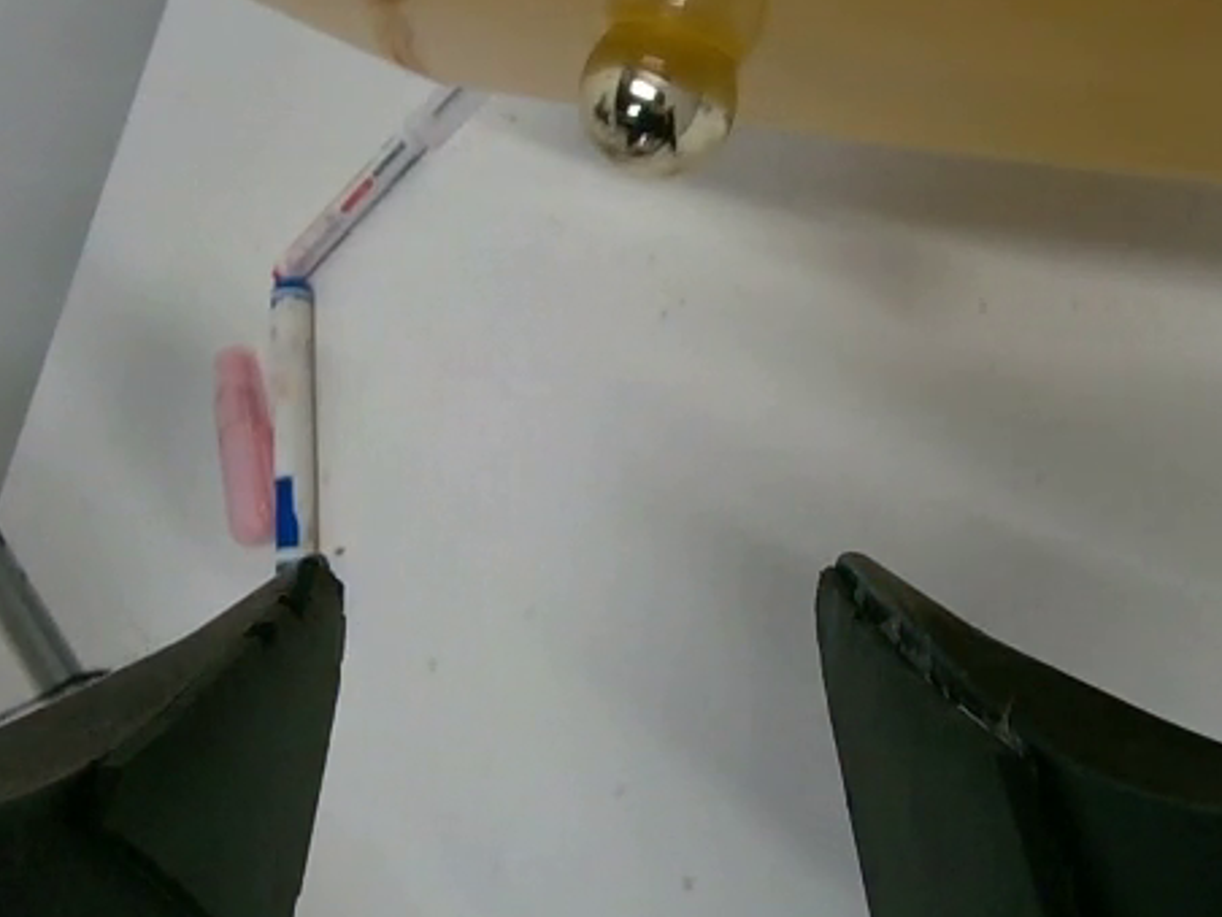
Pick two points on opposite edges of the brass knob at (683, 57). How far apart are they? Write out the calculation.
Physical span ≈ 1.9 cm
Endpoints: (604, 35), (737, 72)
Span in pixels = sqrt((737 - 604)^2 + (72 - 35)^2) = 138 px
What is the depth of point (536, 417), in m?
0.342
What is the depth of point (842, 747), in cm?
13.4
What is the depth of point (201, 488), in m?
0.464
